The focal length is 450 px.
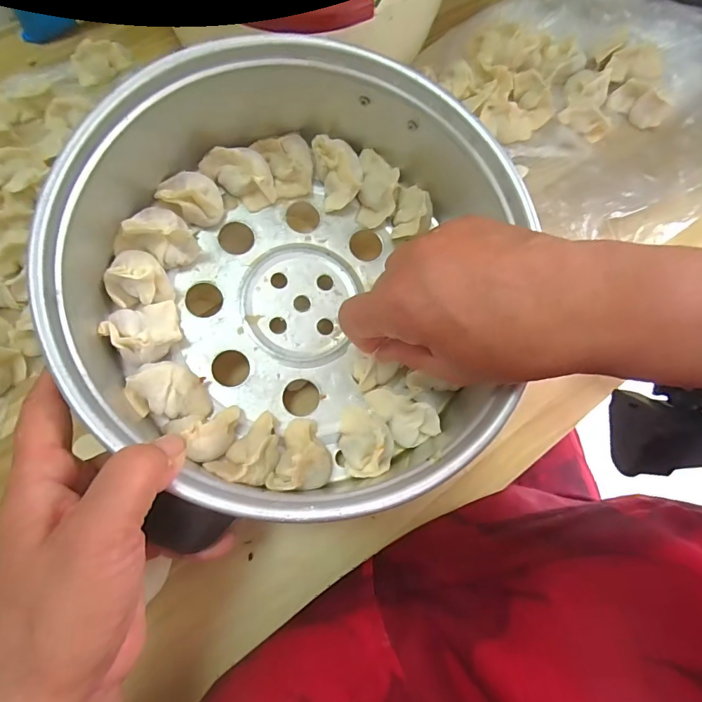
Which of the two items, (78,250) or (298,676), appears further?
(78,250)

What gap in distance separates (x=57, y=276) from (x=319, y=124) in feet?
0.66

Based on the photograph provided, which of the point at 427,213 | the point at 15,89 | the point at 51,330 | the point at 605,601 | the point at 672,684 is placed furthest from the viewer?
the point at 15,89

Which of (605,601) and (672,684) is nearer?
(672,684)

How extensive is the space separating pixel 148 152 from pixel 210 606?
28.3 centimetres

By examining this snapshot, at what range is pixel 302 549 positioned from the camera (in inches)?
11.43

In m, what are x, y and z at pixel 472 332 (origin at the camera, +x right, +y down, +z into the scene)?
(0.054, -0.008, 0.197)

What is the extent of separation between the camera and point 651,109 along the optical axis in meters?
0.40

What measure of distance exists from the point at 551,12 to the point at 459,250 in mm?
373

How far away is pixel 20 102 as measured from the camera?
1.267ft

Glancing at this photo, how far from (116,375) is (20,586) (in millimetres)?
132

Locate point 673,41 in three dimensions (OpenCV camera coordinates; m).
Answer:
(0.299, -0.288, 0.416)

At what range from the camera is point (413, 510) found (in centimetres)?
29.8

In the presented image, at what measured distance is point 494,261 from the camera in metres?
0.19

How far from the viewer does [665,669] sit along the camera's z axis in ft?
0.47

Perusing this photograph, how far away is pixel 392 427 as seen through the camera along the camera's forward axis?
29.4cm

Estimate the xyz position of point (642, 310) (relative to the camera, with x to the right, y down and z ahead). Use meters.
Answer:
(0.115, -0.016, 0.176)

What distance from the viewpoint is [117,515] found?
16.6cm

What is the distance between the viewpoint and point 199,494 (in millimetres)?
197

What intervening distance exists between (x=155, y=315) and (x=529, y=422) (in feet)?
0.87

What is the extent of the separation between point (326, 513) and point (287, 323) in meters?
0.14

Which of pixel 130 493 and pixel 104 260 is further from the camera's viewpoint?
pixel 104 260

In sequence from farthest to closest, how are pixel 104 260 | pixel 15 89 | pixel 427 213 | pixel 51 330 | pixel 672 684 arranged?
1. pixel 15 89
2. pixel 427 213
3. pixel 104 260
4. pixel 51 330
5. pixel 672 684
